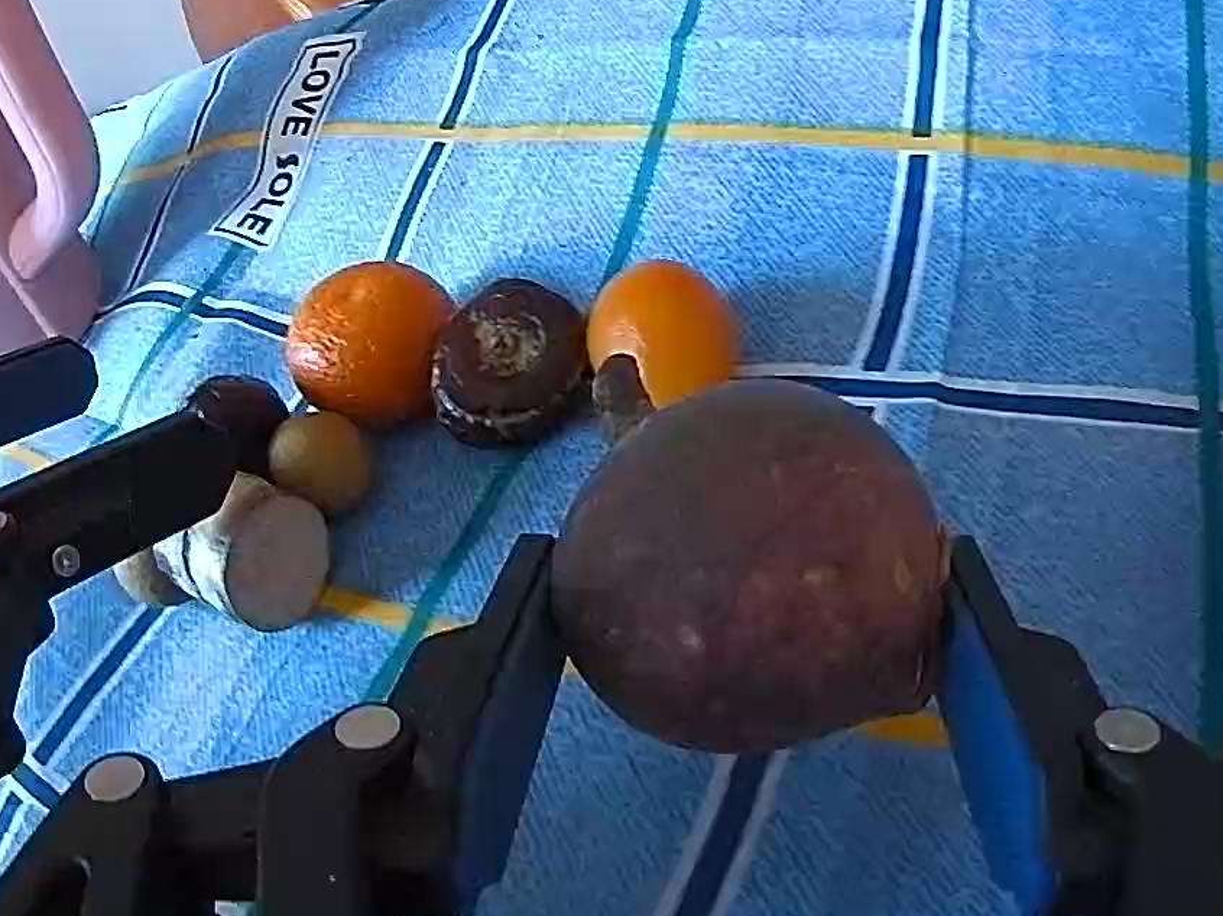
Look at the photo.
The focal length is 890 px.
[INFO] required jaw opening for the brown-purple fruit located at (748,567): 48mm.
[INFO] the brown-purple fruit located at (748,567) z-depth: 96mm.
